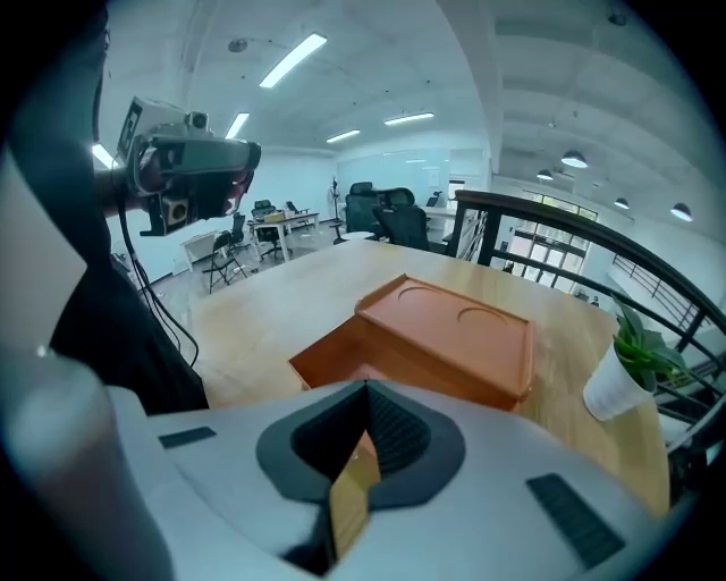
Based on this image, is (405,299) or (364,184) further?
(364,184)

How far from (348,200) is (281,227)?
104.2 centimetres

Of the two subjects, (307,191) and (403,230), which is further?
(307,191)

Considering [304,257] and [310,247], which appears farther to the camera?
[310,247]

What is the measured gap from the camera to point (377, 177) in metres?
4.733

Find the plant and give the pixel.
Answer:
[630, 364]

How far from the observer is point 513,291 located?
42.5 cm

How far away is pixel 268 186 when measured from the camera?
4.270 m

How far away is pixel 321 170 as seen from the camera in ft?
16.883

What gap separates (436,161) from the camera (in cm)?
387.2

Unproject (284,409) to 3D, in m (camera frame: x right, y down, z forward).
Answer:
(-0.037, 0.052, 0.064)

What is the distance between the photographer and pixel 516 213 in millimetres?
517

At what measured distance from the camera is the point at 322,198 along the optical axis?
5.490m

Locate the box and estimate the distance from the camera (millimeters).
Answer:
(448, 333), 219 millimeters

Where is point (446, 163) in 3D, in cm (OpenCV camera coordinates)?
(220.1, -360.3, 378.7)

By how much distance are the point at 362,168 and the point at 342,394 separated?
6.269 metres

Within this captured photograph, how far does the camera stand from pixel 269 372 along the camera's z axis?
0.241 meters

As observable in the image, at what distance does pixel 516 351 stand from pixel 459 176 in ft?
17.930

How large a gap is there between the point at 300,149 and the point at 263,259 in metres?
4.258
